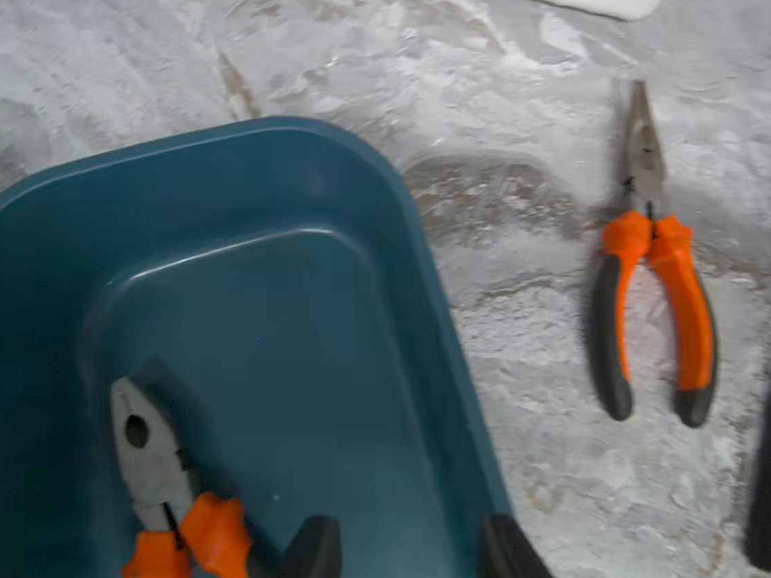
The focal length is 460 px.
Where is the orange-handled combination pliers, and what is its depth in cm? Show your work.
Pixel: (211, 535)
Edges: (135, 544), (249, 535)
Apparent span = sqrt((249 - 135)^2 + (544 - 535)^2) = 114 px
True span: about 4.3 cm
Depth = focal length * true span / apparent span = 460 * 4.3 / 114 = 17.4 cm
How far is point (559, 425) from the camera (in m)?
0.208
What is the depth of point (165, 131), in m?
0.238
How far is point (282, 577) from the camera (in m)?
0.078
